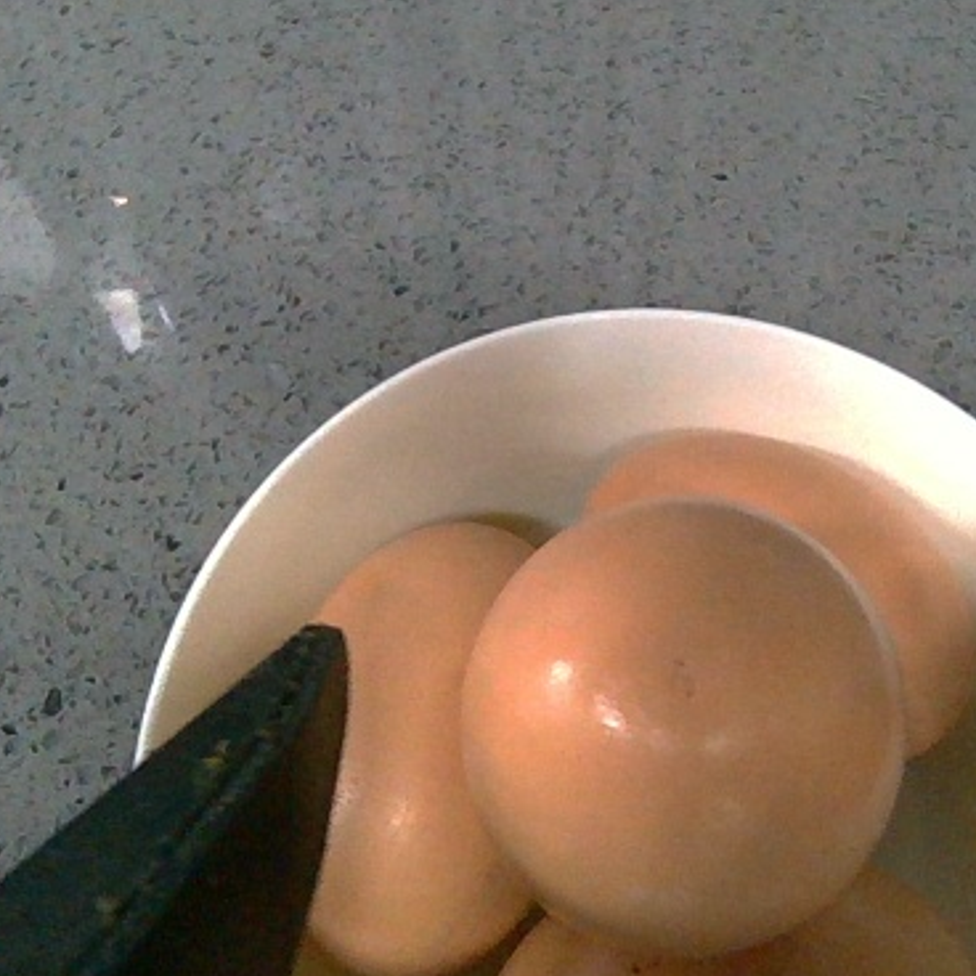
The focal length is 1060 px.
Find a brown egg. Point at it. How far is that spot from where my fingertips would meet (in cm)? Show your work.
Where the fingertips would meet: at (684, 661), depth ≈ 10.0 cm
Brown egg: at (685, 730), depth ≈ 8.5 cm
Forward = object depth − fingertip depth = 8.5 − 10.0 = -1.5 cm
Right of the fingertips ≈ -0.1 cm
Down from the fingertips ≈ 0.2 cm
Straight-line distance = √(forward² + right² + down²) = √((-1.5)² + (-0.1)² + 0.2²) = 1.5 cm
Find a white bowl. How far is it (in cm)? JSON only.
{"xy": [507, 423], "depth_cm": 14.6}
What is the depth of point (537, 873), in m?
0.094
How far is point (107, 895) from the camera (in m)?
0.064
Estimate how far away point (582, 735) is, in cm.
8.7
